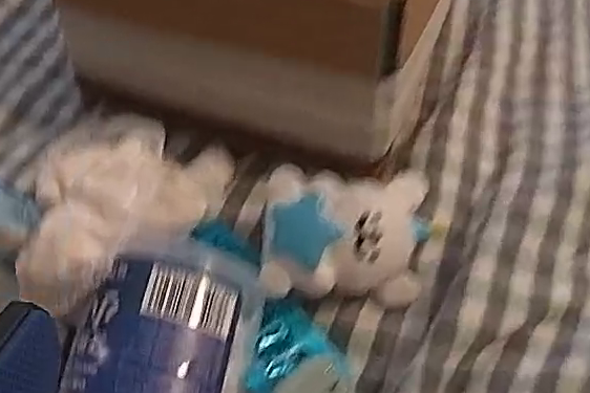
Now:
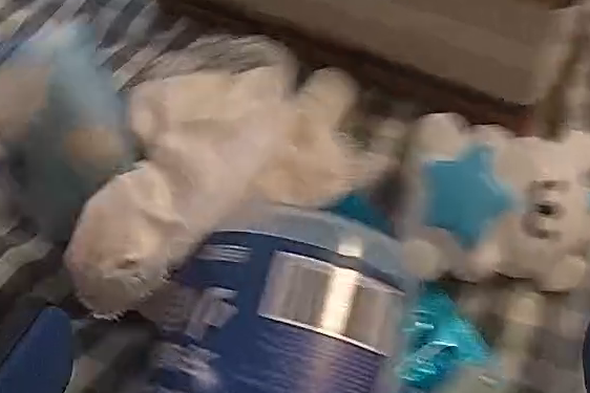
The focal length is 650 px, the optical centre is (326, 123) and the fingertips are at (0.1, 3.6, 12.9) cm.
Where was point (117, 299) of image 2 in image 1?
[55, 305]
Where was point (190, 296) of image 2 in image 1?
[96, 302]
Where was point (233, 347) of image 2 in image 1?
[121, 333]
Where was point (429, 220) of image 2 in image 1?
[276, 249]
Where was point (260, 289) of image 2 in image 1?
[142, 296]
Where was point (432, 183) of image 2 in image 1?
[273, 221]
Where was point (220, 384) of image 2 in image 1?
[113, 358]
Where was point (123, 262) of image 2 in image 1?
[48, 280]
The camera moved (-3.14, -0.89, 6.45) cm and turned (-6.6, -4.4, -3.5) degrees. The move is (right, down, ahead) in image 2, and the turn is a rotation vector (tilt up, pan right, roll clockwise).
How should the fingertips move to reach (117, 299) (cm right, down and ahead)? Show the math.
Match in image 1: (55, 305)
Lens distortion: too large to triangulate
Estimated depth ≈ 14.8 cm
Right of the camera ≈ -5.1 cm
Down from the camera ≈ 4.3 cm
From the fingertips = (right, down, depth) - fingertips = (-5.1, 4.3, 14.8) - (0.1, 3.6, 12.9) = (-5.2, 0.7, 1.9) cm
Would the fingertips close on that exact spot? no
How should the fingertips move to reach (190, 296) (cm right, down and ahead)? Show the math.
Match in image 1: (96, 302)
Lens distortion: too large to triangulate
Estimated depth ≈ 14.1 cm
Right of the camera ≈ -3.1 cm
Down from the camera ≈ 3.9 cm
From the fingertips = (right, down, depth) - fingertips = (-3.1, 3.9, 14.1) - (0.1, 3.6, 12.9) = (-3.2, 0.3, 1.2) cm
Would the fingertips close on that exact spot? maybe
